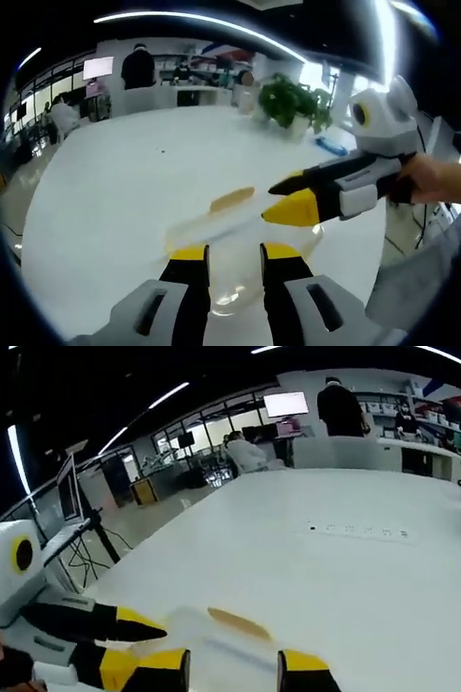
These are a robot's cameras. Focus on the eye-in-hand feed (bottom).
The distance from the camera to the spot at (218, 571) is 35.9 centimeters.
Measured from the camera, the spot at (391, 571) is 23.3 centimeters away.
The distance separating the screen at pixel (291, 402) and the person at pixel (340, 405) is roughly 89.2 centimeters.
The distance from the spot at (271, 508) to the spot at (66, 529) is 77.1 centimeters.
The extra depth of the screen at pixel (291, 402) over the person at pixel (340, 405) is 73.6 centimeters.
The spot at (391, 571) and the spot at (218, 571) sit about 30.7 centimeters from each other.
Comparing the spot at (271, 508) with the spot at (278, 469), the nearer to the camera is the spot at (271, 508).
